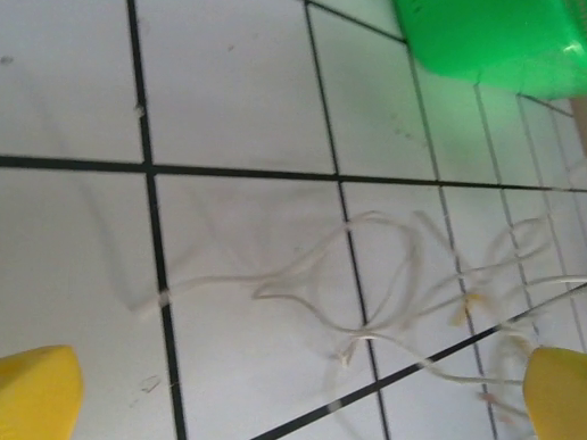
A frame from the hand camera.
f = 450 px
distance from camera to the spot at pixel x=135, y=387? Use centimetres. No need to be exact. approximately 14 cm
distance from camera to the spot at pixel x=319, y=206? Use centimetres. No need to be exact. approximately 21 cm
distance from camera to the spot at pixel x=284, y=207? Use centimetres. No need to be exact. approximately 19 cm
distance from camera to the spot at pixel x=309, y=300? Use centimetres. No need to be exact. approximately 19 cm
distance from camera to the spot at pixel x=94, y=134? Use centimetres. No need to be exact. approximately 14 cm
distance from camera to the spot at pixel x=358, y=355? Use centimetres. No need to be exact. approximately 21 cm
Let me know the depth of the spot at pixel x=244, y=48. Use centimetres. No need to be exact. approximately 20 cm
